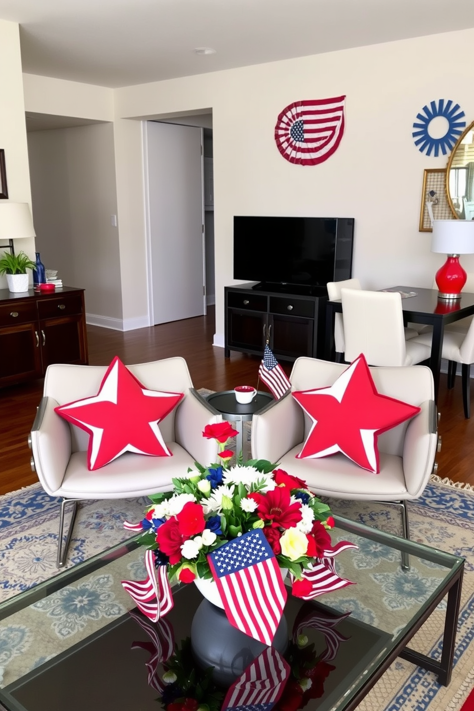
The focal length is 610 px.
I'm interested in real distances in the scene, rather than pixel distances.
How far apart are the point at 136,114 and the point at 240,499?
578 centimetres

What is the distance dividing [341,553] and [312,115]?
4261mm

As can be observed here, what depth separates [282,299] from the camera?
204 inches

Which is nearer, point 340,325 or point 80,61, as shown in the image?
point 340,325

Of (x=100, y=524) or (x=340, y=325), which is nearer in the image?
(x=100, y=524)

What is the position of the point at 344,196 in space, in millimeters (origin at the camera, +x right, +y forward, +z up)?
(912, 5176, 1351)

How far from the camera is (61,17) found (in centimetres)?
411

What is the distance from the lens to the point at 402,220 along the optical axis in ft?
16.1

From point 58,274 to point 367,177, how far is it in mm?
4166

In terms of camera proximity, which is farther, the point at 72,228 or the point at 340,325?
the point at 72,228

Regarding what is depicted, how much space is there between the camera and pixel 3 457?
137 inches

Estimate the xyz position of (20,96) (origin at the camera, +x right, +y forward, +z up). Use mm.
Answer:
(-1641, 4609, 1963)

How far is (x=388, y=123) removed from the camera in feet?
15.8

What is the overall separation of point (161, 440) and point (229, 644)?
1.18 metres

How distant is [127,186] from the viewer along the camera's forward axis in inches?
264

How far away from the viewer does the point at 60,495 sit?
2.36 meters

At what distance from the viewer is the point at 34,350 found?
15.2 ft

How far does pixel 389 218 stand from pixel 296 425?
2.85 m

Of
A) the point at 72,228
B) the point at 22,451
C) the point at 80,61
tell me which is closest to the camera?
the point at 22,451

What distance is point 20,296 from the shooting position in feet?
14.7

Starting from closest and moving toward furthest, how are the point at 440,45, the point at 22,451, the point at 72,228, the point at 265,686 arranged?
the point at 265,686 < the point at 22,451 < the point at 440,45 < the point at 72,228

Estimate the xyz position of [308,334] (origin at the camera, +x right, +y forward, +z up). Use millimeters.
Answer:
(596, 5074, 173)

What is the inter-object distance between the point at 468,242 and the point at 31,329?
3214mm
